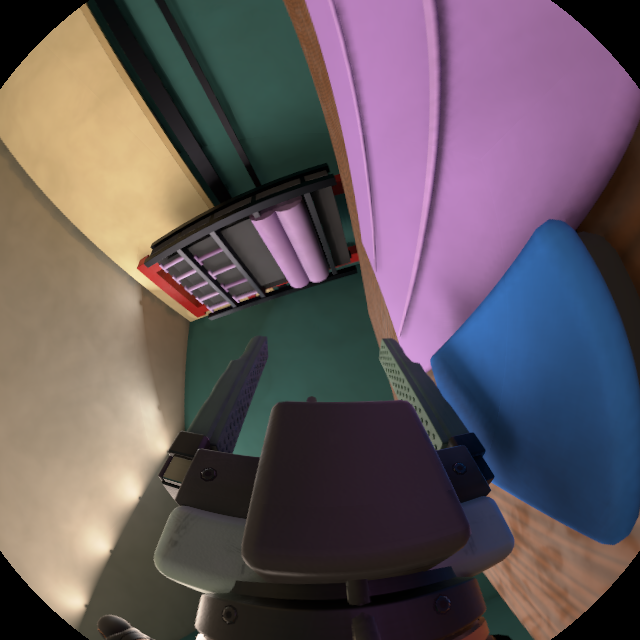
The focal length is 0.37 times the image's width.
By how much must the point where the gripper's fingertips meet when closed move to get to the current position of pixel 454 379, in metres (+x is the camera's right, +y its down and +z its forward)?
(0.063, 0.009, -0.065)

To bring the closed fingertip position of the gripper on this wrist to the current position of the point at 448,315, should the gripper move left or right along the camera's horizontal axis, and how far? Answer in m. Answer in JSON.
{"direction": "right", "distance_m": 0.083}

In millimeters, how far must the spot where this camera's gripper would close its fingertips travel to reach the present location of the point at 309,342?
1861

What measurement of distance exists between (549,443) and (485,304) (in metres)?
0.046

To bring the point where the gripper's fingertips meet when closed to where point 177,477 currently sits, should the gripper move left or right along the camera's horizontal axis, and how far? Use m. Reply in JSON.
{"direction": "left", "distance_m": 0.046}

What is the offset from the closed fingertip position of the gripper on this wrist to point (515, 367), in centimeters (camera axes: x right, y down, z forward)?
(5.1, -0.7, -11.8)

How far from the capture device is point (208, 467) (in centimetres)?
5.0

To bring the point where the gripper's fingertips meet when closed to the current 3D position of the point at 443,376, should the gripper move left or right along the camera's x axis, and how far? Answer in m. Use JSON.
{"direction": "right", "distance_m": 0.067}

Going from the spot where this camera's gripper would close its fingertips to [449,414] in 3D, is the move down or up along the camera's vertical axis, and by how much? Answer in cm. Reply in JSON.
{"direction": "down", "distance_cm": 2.0}

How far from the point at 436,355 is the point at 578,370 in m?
0.104

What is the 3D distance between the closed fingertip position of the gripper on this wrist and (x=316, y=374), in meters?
1.753

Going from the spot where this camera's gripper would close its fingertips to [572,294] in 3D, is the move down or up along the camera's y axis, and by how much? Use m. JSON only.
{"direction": "up", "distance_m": 0.025}

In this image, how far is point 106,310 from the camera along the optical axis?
139.3 centimetres

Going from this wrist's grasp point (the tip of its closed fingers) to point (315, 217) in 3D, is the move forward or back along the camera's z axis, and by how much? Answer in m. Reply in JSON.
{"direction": "forward", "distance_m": 0.992}

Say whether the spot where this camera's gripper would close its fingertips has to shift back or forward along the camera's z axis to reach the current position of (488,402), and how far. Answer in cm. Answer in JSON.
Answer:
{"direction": "back", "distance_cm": 9.9}

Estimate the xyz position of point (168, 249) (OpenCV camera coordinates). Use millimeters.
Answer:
(-840, -391, 1094)

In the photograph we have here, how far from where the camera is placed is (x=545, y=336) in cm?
3.5

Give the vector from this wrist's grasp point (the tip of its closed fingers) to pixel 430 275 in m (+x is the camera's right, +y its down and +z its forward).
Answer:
(0.077, -0.052, -0.010)

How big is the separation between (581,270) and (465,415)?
92mm

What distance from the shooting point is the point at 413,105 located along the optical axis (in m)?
0.078
